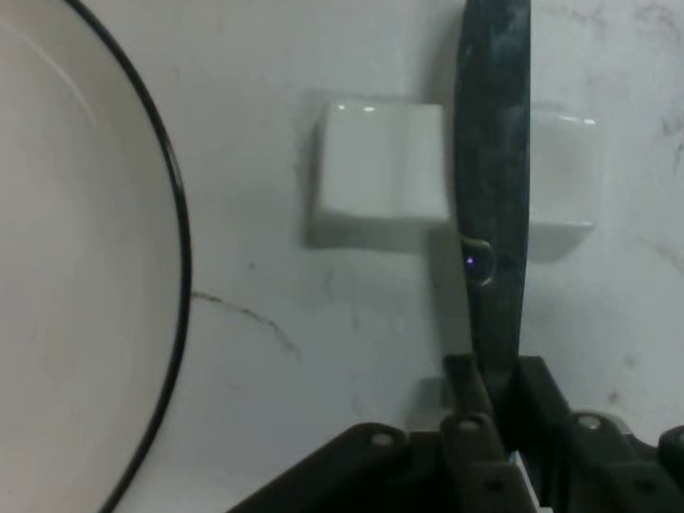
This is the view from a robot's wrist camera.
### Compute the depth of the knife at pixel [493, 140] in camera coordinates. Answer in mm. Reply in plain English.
Around 192 millimetres.

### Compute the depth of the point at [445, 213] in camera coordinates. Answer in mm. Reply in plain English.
Around 196 millimetres.

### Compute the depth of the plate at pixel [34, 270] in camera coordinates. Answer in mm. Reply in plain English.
Around 205 millimetres.

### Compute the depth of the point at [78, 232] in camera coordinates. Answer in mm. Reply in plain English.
Around 207 millimetres.

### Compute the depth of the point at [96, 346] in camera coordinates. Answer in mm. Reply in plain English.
Around 204 millimetres.

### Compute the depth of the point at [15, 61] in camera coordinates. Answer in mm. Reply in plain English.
Around 209 millimetres.

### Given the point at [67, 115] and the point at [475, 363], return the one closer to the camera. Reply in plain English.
Going with the point at [475, 363].

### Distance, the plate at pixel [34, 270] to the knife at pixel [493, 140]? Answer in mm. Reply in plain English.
Roughly 120 millimetres in a straight line.

